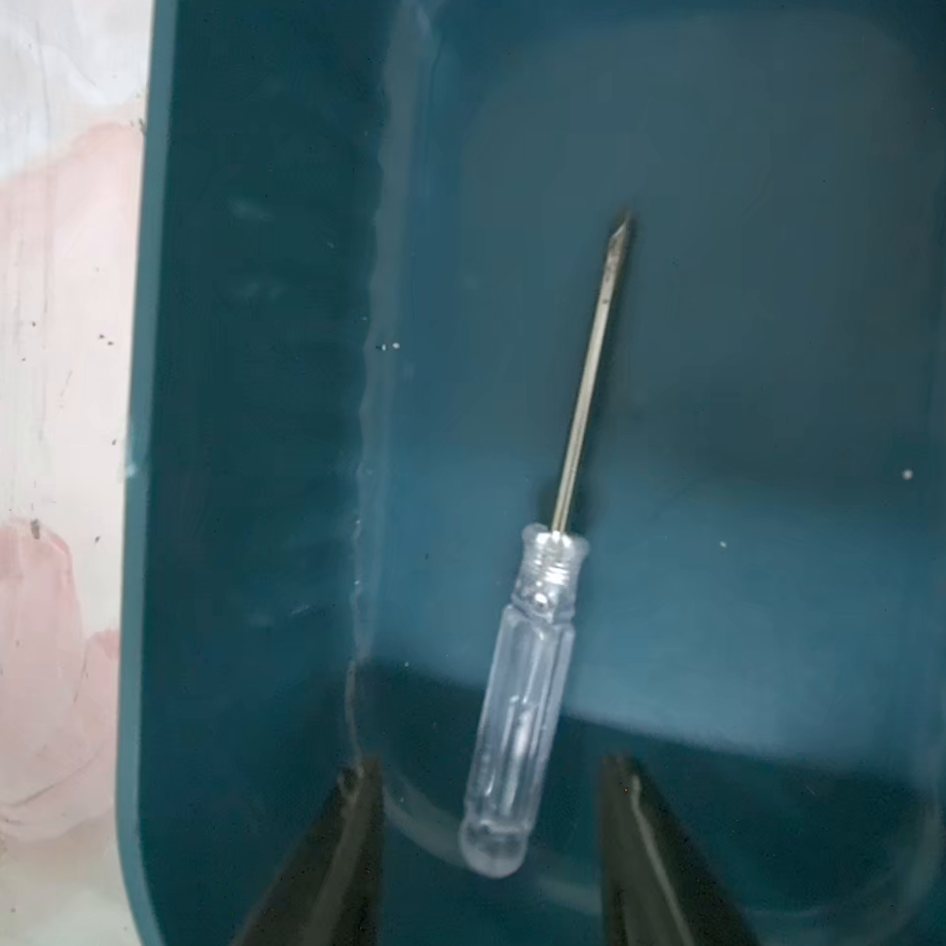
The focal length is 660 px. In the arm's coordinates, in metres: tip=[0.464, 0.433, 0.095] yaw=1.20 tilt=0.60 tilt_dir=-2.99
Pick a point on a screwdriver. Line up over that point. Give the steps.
Screwdriver: pixel (522, 707)
Where the gripper would land: (574, 666)
Offset right in the image ≈ -0.012 m
Offset up in the image ≈ -0.010 m
Image right, in the arm's axes = (cos(yaw), sin(yaw)) = (cos(1.20), sin(1.20)) = (0.362, 0.932)
Image up, in the arm's axes = (-sin(yaw), cos(yaw)) = (-0.932, 0.362)
Move = offset right · image right + offset up · image up = -0.012 · (0.362, 0.932) + (-0.010) · (-0.932, 0.362) = (0.005, -0.015) m
New position = tip + move = (0.464, 0.433) + (0.005, -0.015) = (0.469, 0.418) m
Distance to move = √(0.005² + (-0.015)²) = 0.016 m
Lined up before moving (within 0.02 m)? 0.016 < 0.02, so yes
